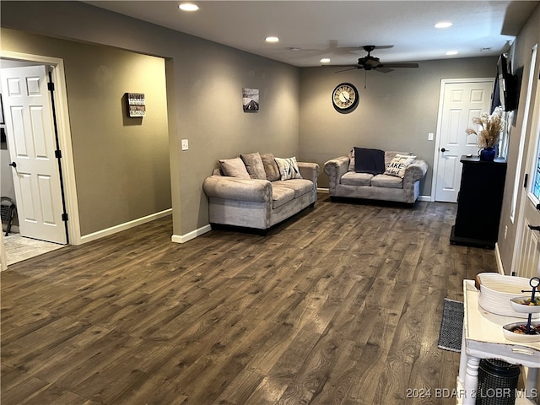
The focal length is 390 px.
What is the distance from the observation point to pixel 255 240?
4.80 m

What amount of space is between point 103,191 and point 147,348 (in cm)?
290

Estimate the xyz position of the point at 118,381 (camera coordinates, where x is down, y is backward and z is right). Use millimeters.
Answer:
(1018, -2223, -860)

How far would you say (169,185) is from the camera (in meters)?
6.08

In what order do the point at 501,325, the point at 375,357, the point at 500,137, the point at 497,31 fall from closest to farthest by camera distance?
the point at 501,325, the point at 375,357, the point at 497,31, the point at 500,137

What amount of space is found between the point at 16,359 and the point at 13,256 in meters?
2.20

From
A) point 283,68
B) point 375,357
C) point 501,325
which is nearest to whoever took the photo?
point 501,325

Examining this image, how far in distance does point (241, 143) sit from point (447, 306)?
3784mm

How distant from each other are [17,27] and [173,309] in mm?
2382

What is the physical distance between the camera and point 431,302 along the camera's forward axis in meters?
3.19

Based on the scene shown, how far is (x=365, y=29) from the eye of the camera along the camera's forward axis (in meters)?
4.25

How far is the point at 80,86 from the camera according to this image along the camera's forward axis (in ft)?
14.8

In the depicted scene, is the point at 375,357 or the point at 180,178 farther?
the point at 180,178

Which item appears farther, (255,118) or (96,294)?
(255,118)

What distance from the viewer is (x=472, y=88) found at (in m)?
6.53

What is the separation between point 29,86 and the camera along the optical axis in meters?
4.39

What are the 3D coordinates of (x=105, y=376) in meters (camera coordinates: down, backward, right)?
(1.01, -2.27, -0.95)

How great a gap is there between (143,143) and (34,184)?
1.48 m

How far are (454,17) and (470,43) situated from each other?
1.68 metres

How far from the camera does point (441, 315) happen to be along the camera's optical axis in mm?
2957

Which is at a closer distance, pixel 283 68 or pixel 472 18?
pixel 472 18

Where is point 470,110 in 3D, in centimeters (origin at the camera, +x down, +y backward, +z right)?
(-156, -662, 339)

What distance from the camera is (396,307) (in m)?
3.11
